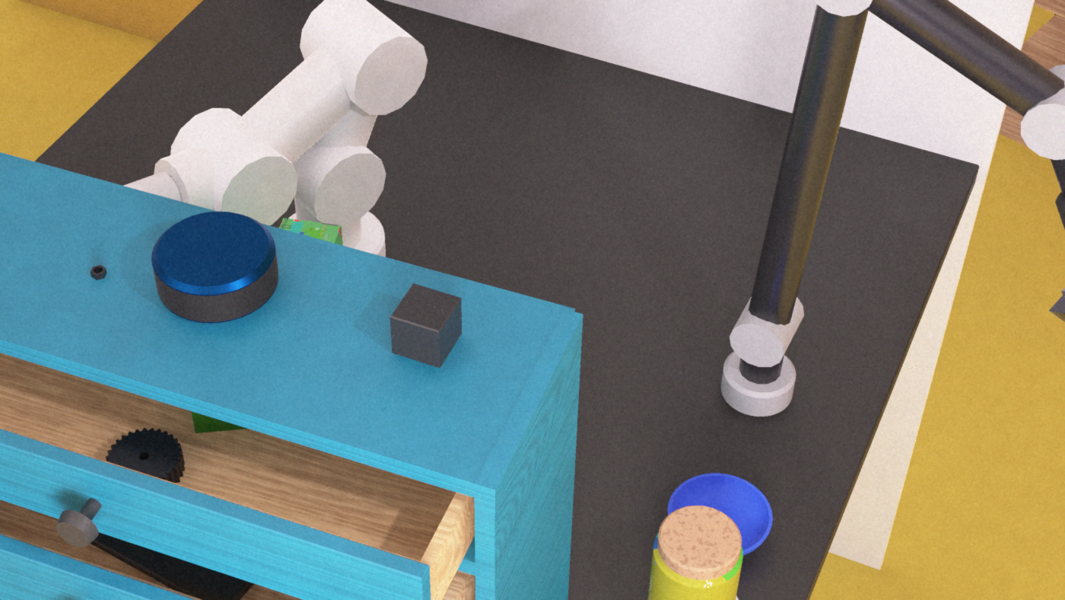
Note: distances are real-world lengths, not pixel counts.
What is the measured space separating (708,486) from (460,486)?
1.872 ft

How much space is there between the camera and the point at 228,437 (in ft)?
3.872

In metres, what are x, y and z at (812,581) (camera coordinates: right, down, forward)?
(0.257, 0.258, 1.528)

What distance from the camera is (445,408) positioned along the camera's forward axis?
1.096 metres

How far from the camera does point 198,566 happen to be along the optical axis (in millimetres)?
1191

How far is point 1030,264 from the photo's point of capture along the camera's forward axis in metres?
2.995

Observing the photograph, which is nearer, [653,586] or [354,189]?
[653,586]

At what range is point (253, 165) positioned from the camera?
160.4 cm

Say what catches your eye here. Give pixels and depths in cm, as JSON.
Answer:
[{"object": "gear", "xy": [149, 454], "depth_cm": 114.8}, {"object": "jar", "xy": [696, 556], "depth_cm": 139.2}]

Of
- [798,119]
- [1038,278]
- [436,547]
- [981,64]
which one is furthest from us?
[1038,278]

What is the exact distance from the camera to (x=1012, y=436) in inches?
106.31

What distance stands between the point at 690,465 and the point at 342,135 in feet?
1.574

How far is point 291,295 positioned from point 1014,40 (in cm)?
100.6

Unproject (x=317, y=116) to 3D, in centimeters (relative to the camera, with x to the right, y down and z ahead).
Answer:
(-21.2, -18.1, 164.3)

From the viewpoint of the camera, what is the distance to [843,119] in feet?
6.558

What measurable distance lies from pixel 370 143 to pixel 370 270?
0.801 metres

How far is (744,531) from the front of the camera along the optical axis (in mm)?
1561

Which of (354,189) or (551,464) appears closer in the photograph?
(551,464)
